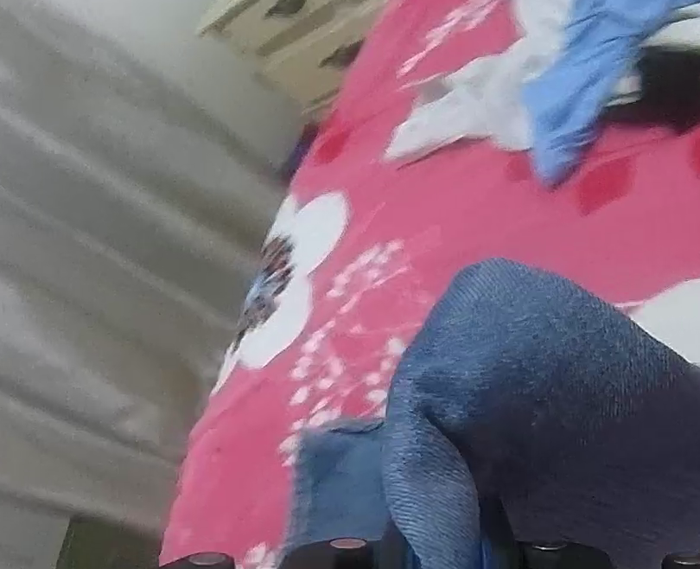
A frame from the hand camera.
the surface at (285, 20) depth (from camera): 1400 mm
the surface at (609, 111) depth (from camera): 448 mm
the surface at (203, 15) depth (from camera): 1550 mm
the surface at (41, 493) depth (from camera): 1208 mm
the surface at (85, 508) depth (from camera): 1264 mm
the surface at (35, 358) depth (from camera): 1253 mm
